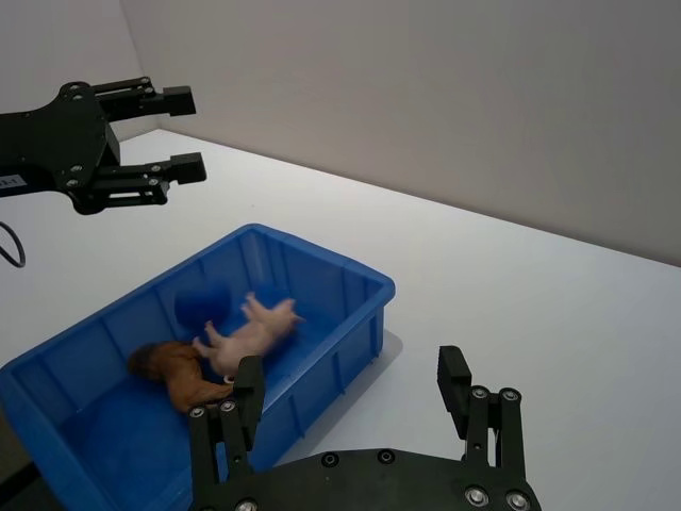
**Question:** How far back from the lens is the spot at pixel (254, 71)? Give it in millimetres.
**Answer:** Close to 677 millimeters.

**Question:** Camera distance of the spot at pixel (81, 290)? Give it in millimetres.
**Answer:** I'd say 474 millimeters.

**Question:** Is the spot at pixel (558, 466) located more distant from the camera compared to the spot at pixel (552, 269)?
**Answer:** no

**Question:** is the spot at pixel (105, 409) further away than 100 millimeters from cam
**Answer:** yes

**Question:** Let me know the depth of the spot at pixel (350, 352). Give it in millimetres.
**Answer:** Estimated at 324 millimeters.

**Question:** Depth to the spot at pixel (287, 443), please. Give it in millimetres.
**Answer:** Roughly 298 millimeters.

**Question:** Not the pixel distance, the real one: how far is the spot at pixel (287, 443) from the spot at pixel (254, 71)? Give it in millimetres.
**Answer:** Straight line: 584 millimeters.

